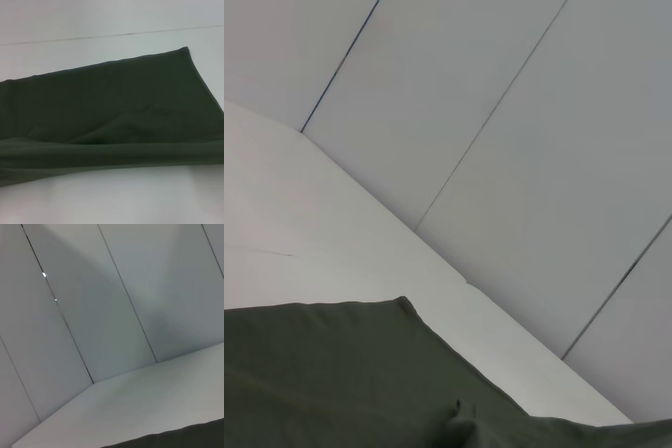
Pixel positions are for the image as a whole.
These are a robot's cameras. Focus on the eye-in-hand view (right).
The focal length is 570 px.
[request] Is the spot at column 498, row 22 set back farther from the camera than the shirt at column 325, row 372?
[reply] Yes.
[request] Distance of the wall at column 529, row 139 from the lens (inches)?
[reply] About 43.5 in.
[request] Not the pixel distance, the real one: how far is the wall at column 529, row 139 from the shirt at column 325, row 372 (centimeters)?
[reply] About 74.2 cm.
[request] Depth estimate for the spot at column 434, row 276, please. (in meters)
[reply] About 0.960 m.
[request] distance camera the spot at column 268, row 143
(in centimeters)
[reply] About 107.6 cm.
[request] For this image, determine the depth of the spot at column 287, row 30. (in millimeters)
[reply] About 1192 mm.
